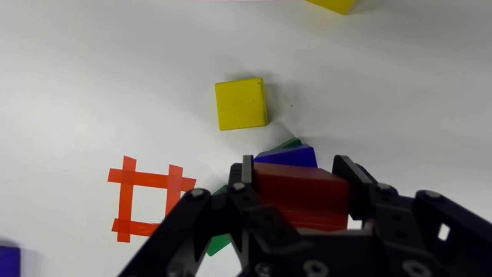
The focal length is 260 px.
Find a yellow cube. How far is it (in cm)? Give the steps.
Position in the image: (240, 94)
Endpoints: (238, 80), (243, 128)
Apparent span = sqrt((243 - 238)^2 + (128 - 80)^2) = 48 px
Real span ≈ 4.8 cm
Distance = focal length * real span / apparent span = 260 * 4.8 / 48 = 26.0 cm
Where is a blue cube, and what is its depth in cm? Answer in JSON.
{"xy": [298, 156], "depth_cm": 21.3}
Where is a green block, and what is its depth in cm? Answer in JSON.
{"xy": [221, 242], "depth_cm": 27.6}
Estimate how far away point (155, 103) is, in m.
0.333
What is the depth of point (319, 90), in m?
0.303
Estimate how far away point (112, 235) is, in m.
0.349
